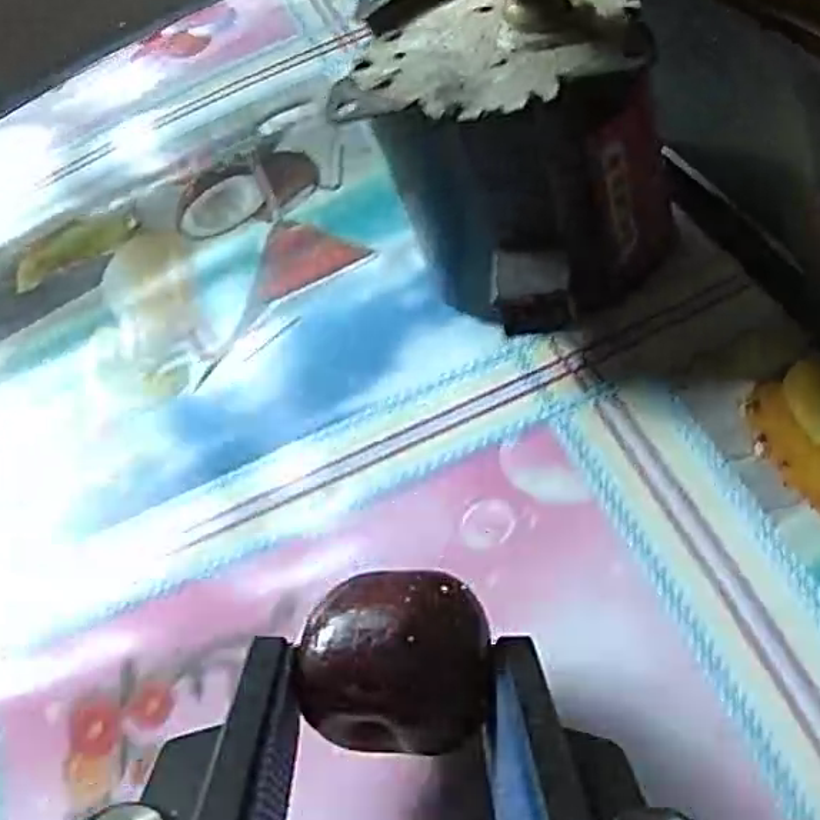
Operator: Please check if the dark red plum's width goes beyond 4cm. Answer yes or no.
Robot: No
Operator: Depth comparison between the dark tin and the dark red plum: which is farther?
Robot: The dark tin
